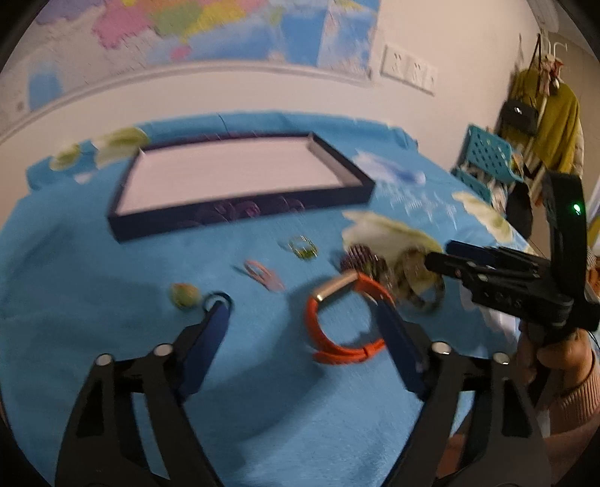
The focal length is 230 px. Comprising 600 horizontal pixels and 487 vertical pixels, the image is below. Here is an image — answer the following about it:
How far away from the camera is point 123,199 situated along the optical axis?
0.193 metres

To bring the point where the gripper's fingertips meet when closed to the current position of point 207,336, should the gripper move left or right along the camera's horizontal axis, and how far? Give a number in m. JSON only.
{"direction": "left", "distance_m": 0.039}

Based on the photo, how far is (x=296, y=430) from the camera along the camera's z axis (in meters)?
0.095

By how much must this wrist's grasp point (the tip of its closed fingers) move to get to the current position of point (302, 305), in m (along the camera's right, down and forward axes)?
(0.000, 0.011, 0.029)

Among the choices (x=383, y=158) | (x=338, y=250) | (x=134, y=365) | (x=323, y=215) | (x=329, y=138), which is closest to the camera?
(x=134, y=365)

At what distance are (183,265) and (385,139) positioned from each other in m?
0.586

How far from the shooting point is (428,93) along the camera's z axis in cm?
52.5

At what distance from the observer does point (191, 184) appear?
25.2 cm

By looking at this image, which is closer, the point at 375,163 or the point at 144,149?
the point at 144,149

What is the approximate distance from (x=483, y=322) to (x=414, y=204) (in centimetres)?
19.3

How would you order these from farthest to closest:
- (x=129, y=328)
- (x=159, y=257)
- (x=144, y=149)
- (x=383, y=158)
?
(x=383, y=158) > (x=144, y=149) > (x=159, y=257) > (x=129, y=328)

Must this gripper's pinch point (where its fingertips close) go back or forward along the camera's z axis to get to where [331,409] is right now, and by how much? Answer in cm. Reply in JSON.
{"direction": "back", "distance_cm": 2.4}

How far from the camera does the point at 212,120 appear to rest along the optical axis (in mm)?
365

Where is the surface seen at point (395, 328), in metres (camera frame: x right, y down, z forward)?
(0.040, 0.037, 0.088)

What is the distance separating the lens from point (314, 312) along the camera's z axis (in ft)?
0.461

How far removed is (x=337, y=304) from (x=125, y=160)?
0.378m

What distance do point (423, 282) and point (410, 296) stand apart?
0.096 feet

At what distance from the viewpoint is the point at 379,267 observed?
0.185 m

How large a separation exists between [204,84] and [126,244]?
0.331 meters

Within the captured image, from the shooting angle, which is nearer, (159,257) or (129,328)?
(129,328)

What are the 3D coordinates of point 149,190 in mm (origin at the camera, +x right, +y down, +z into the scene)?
(-186, -63, 232)

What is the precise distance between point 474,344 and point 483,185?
0.894 m

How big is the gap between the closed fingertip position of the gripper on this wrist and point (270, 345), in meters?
0.037

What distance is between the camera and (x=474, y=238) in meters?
0.266

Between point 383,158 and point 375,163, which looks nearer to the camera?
point 375,163

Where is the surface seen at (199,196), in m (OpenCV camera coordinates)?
(-0.115, -0.050, 0.236)

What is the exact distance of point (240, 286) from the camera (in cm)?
16.4
